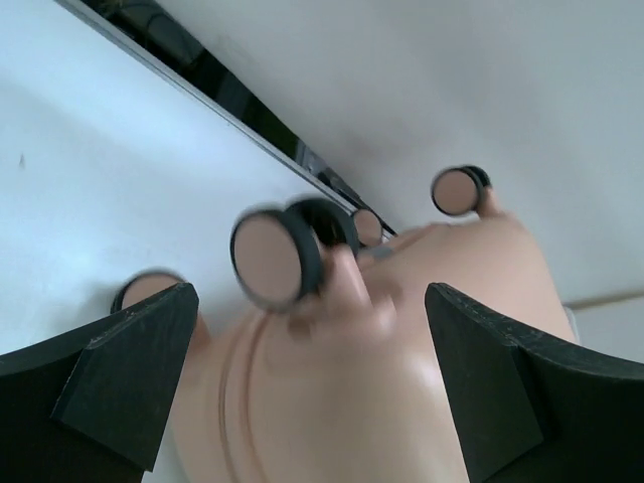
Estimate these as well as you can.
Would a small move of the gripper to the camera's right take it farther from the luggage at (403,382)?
No.
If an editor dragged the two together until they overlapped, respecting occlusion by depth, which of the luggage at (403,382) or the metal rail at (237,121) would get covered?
The metal rail.
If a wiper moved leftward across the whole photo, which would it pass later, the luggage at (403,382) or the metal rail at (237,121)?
The metal rail.
